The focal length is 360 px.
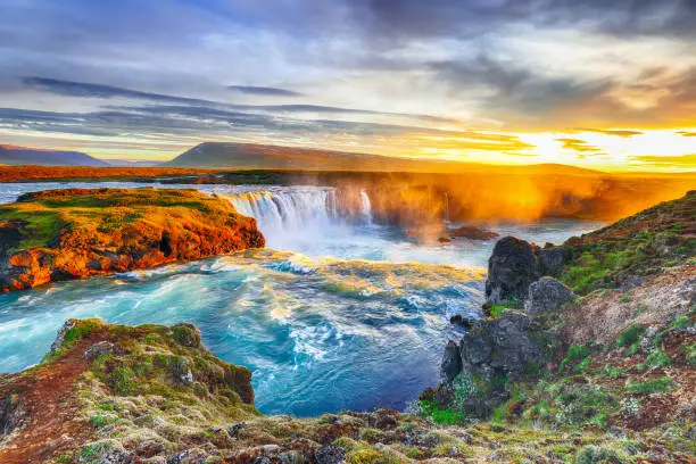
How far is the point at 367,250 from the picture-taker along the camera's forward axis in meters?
52.8

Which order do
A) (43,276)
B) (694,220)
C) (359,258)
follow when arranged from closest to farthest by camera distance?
(694,220) → (43,276) → (359,258)

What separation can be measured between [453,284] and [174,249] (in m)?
29.6

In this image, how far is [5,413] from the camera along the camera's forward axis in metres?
8.40

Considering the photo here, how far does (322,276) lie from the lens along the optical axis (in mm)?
35750

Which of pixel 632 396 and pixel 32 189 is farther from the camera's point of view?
pixel 32 189

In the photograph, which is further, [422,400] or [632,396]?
[422,400]

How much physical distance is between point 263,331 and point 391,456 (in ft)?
64.0

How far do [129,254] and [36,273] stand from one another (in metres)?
7.11

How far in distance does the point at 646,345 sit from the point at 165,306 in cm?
2869

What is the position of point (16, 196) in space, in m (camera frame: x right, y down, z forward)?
(-52.96, -5.72, 57.09)

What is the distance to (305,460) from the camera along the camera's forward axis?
6.69 metres

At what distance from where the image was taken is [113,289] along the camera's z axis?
100ft

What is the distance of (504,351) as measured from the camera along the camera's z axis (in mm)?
13773

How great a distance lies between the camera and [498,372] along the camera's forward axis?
1373 cm

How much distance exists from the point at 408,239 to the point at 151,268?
129ft

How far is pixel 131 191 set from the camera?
5309cm

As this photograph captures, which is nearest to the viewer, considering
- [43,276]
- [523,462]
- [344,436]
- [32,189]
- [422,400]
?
[523,462]

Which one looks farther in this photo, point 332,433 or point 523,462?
point 332,433

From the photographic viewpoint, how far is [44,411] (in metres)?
8.44

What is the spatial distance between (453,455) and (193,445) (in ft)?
17.4

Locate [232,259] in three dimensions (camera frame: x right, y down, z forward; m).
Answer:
(-13.18, 3.18, 40.81)

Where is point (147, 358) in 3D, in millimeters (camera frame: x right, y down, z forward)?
(-6389, 4036, 11375)
